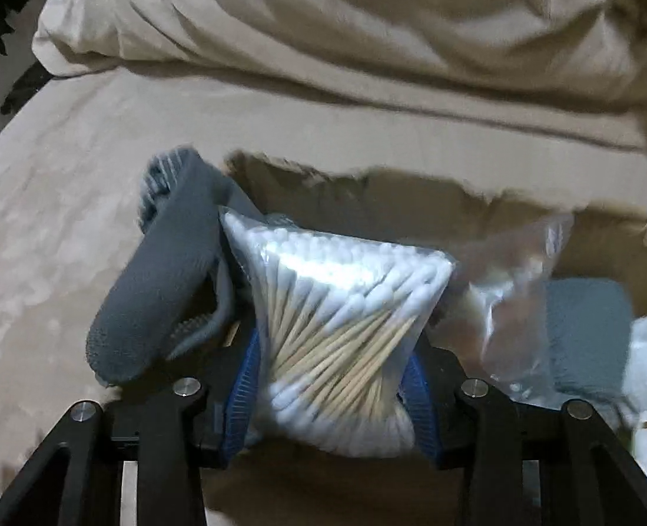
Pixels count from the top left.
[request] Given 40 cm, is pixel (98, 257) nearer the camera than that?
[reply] yes
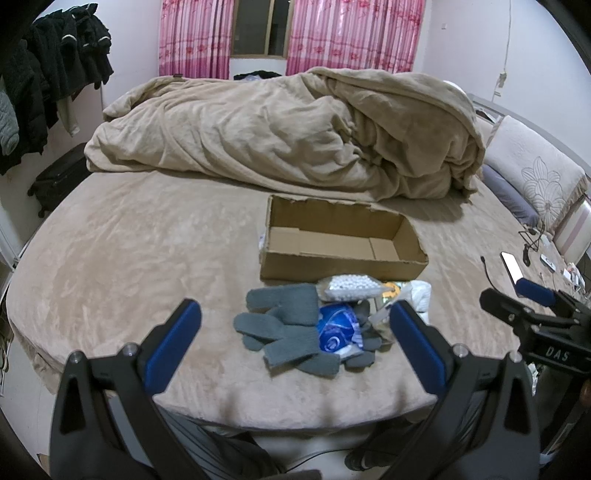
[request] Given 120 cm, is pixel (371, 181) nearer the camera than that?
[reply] yes
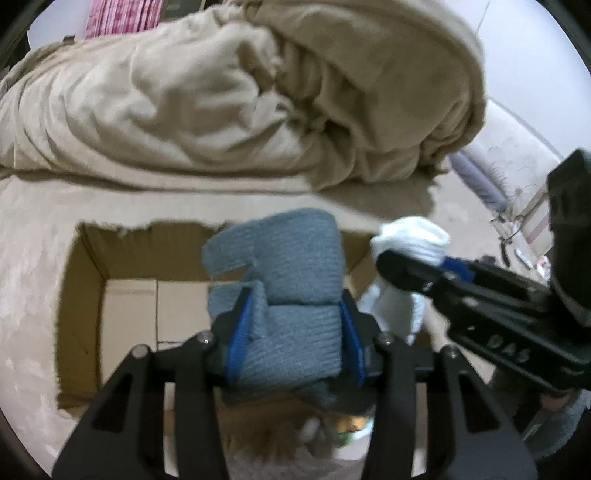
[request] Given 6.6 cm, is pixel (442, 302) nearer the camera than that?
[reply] no
